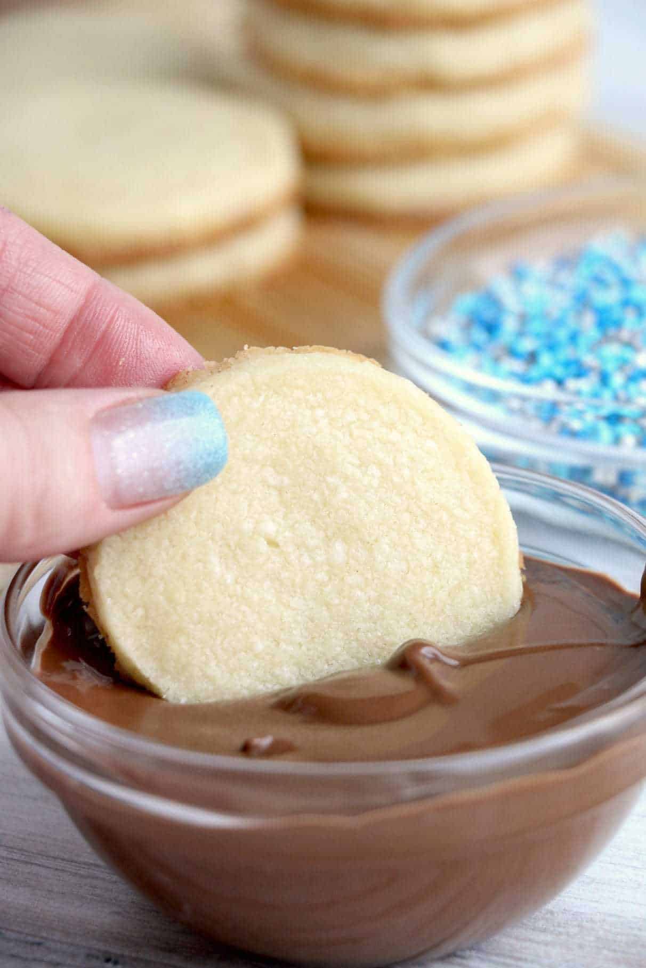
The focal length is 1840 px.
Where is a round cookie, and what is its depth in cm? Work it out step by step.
Pixel: (310, 537)
Edge pixels: (105, 630), (481, 456)
Apparent span = sqrt((481 - 105)^2 + (630 - 456)^2) = 414 px
True span ≈ 5.1 cm
Depth = focal length * true span / apparent span = 1840 * 5.1 / 414 = 22.7 cm
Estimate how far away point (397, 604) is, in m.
0.229
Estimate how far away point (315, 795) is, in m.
0.195
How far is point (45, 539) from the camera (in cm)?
21.7
